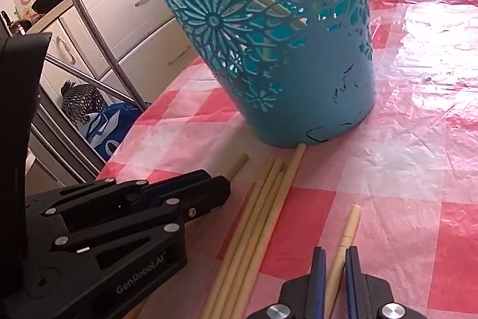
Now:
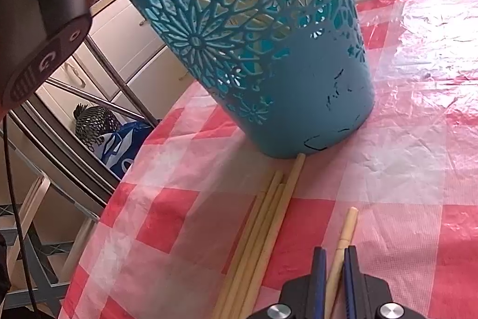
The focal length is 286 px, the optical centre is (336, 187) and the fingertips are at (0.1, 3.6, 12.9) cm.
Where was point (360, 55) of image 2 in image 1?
[369, 53]
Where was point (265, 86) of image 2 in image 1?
[276, 73]
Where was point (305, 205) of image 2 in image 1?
[305, 194]
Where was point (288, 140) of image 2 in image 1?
[290, 129]
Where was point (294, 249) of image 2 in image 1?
[294, 237]
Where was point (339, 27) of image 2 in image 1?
[354, 24]
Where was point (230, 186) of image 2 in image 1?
[227, 171]
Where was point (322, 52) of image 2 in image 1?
[336, 46]
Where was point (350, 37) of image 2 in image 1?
[362, 34]
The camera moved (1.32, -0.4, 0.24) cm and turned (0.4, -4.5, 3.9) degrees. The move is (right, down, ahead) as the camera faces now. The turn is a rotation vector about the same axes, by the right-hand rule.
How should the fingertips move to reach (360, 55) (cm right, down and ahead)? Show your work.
Same point in image 1: (369, 53)
Lens distortion: noticeable, but triangulation still works here
Without the rotation = (369, 53) rotated by (-0.4, 4.5, -3.9) degrees = (383, 51)
Parallax in x = 383 - 360 = 23 px
Pixels from centre = 383 - 336 = 47 px
Depth = (focal length * move right - pixels from centre * move ahead) / parallax = (286 * 1.32 - 47 * 0.24) / 23 = (377.52 - 11.28) / 23 = 366.24 / 23 = 15.9 cm
Right of the camera ≈ 1.5 cm
Down from the camera ≈ -8.0 cm
Offset = (right, down, depth) - fingertips = (1.5, -8.0, 15.9) - (0.1, 3.6, 12.9) = (1.4, -11.6, 3.0) cm
Between the fingers? no
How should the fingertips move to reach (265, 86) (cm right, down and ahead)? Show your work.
Same point in image 1: (276, 73)
Lens distortion: small
Without the rotation = (276, 73) rotated by (-0.4, 4.5, -3.9) degrees = (292, 80)
Parallax in x = 292 - 265 = 27 px
Pixels from centre = 292 - 336 = -44 px
Depth = (focal length * move right - pixels from centre * move ahead) / parallax = (286 * 1.32 - (-44) * 0.24) / 27 = (377.52 - (-10.56)) / 27 = 388.08 / 27 = 14.4 cm
Right of the camera ≈ -3.8 cm
Down from the camera ≈ -5.4 cm
Offset = (right, down, depth) - fingertips = (-3.8, -5.4, 14.4) - (0.1, 3.6, 12.9) = (-3.9, -9.0, 1.5) cm
Between the fingers? no
